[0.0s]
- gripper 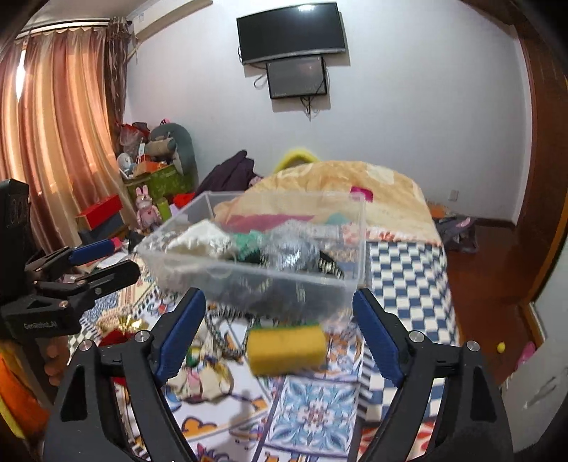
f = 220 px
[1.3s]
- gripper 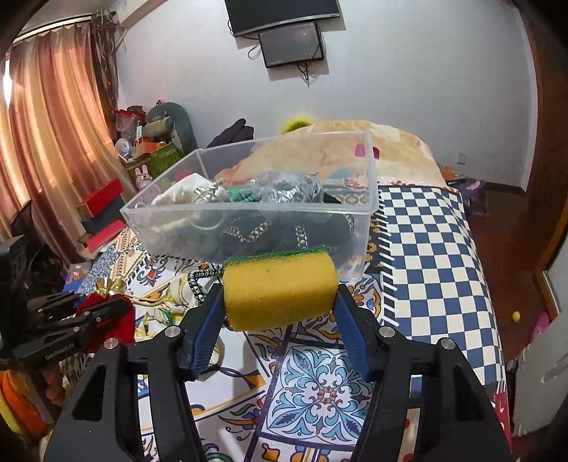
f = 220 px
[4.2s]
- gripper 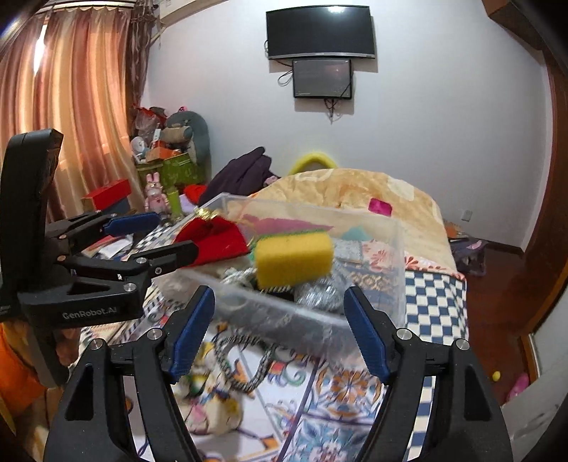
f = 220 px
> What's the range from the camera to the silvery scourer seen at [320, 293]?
~16.9 cm
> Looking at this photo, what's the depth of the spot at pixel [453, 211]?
~130.2 cm
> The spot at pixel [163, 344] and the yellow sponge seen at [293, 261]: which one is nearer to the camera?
The spot at pixel [163, 344]
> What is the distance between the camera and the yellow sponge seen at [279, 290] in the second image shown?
~10.9 cm
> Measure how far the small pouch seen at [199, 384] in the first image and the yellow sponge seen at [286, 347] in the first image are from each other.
~8.3 cm
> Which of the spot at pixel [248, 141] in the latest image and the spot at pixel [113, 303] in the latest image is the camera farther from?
The spot at pixel [248, 141] in the latest image
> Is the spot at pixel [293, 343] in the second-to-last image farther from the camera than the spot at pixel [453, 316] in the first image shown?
No
